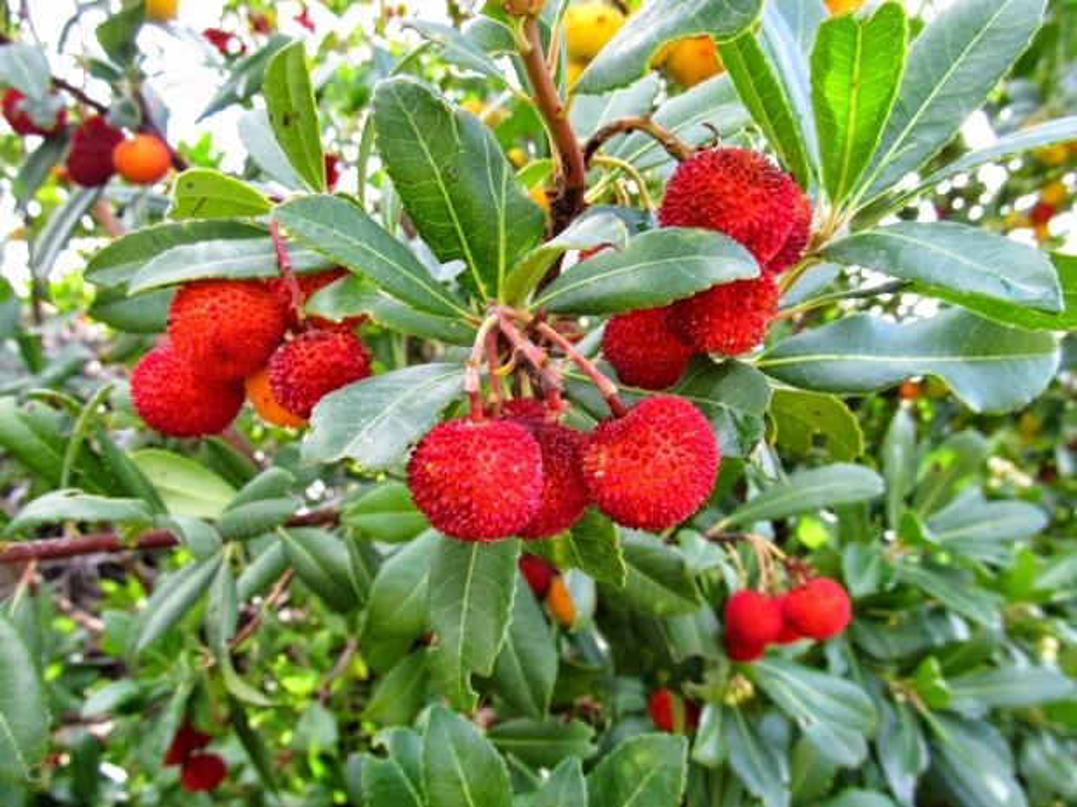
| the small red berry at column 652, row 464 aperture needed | 21 millimetres |
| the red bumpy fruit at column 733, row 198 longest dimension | 21 millimetres |
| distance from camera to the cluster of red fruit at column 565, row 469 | 210 millimetres |
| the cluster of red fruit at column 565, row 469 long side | 47 millimetres |
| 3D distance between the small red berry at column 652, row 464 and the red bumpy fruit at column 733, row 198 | 43 millimetres |
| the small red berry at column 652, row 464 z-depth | 202 millimetres |
